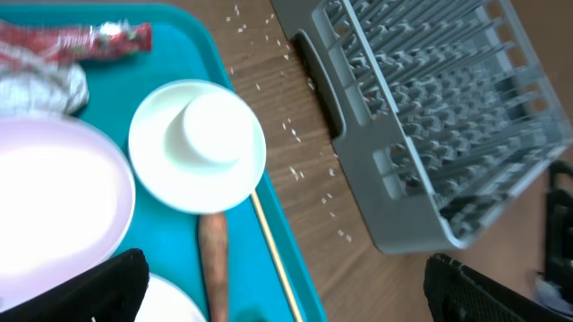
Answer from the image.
If the gripper sweeps from the far left of the camera view to the far right, does it pass the red shiny snack wrapper after or before passing its current position?
A) before
B) after
Answer: A)
For 'the gripper does not have the red shiny snack wrapper on its ___ side' to be accurate in the camera view, which word goes in the blank, right or left?
A) right
B) left
Answer: A)
